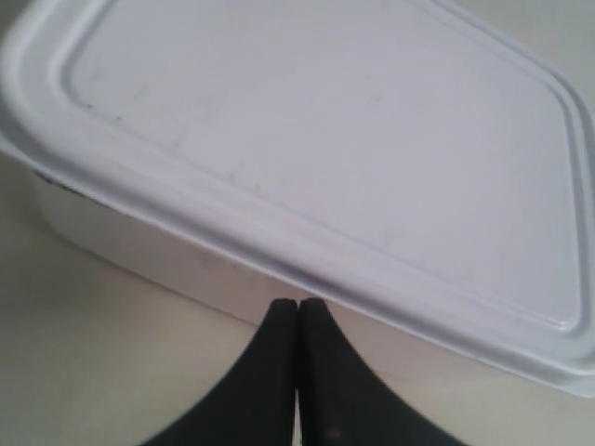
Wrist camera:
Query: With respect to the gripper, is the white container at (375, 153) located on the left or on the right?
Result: right
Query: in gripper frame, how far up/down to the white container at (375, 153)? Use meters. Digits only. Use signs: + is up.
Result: 0.040
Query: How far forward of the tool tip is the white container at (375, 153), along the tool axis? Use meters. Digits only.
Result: 0.028
